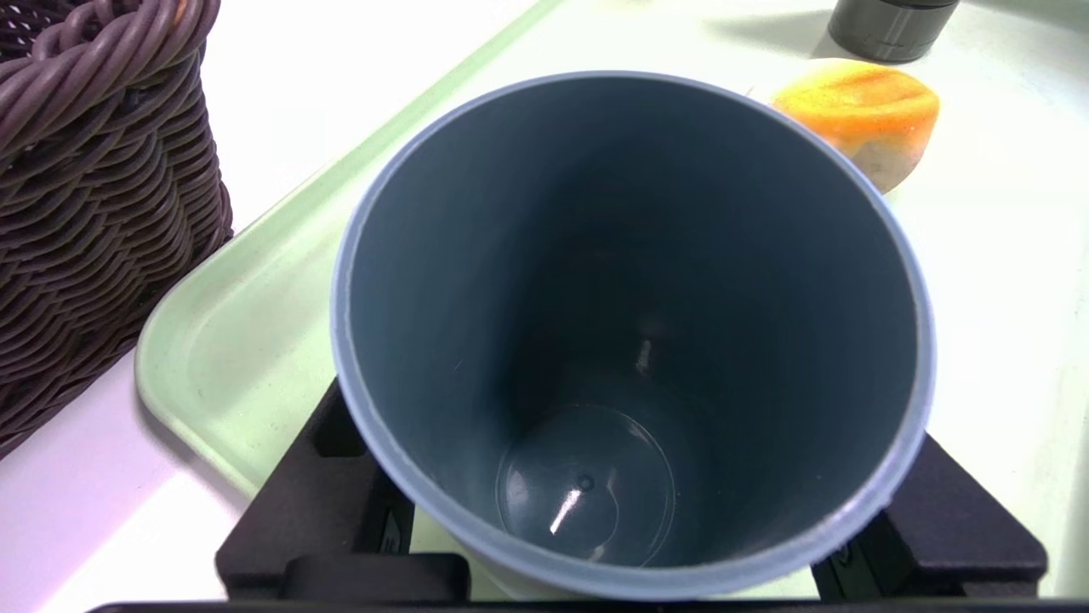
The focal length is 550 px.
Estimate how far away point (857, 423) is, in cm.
8.4
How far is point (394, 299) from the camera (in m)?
0.096
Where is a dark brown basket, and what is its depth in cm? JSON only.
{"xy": [85, 213], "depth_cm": 13.7}
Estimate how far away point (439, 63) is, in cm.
28.0
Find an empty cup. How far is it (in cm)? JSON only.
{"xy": [630, 298], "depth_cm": 14.8}
